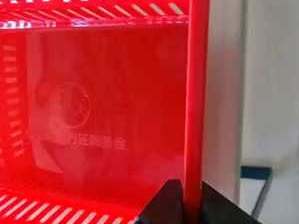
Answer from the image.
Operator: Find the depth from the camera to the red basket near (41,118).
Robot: roughly 18.7 cm
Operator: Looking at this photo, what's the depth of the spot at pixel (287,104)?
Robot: roughly 26.4 cm
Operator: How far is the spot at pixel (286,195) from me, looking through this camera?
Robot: roughly 26.4 cm
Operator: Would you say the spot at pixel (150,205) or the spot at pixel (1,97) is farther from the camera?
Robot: the spot at pixel (1,97)
